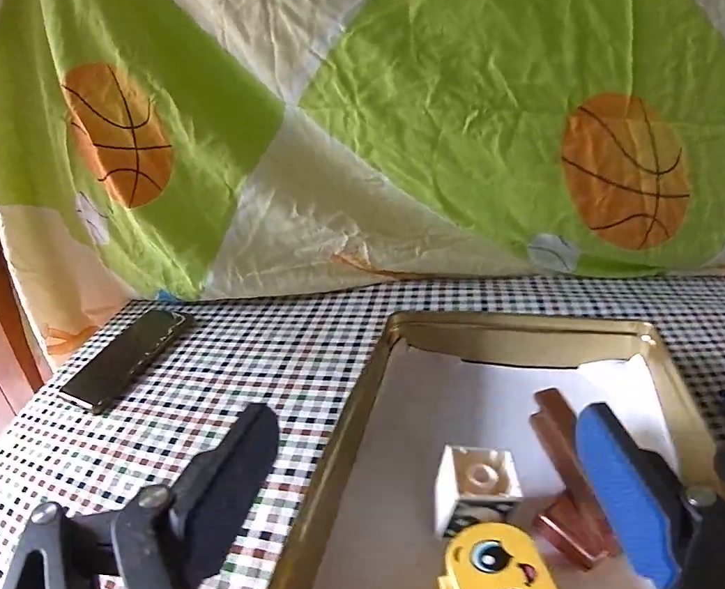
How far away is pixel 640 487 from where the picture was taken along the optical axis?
65mm

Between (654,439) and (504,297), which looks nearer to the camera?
(654,439)

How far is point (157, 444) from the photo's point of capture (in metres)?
0.272

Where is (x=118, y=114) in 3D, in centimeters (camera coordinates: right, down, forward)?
(-25.5, -17.8, 35.5)

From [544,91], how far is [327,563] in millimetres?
379

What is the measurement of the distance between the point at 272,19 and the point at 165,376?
324 mm

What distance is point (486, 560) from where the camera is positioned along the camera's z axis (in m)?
0.143

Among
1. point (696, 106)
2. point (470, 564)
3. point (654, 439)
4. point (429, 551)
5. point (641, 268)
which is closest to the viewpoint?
point (470, 564)

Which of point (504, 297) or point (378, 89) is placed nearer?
point (378, 89)

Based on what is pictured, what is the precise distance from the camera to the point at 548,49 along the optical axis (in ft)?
0.973

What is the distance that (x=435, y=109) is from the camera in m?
0.338

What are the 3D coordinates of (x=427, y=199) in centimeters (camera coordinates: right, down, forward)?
(6.0, -9.0, 39.1)

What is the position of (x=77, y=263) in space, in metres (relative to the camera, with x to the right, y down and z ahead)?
(-0.376, -0.038, 0.465)

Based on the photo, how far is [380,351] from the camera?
0.936 feet

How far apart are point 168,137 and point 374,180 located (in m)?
0.213

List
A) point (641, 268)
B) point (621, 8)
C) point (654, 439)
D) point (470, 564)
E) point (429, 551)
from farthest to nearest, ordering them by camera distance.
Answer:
1. point (641, 268)
2. point (621, 8)
3. point (654, 439)
4. point (429, 551)
5. point (470, 564)

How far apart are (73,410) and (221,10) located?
0.377 metres

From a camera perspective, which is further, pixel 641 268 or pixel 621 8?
pixel 641 268

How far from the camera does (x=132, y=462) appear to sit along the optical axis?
0.256 m

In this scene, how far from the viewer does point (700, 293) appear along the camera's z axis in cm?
36.7

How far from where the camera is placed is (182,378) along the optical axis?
342 millimetres

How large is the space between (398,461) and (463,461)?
2.44 inches

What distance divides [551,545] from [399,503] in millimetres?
83
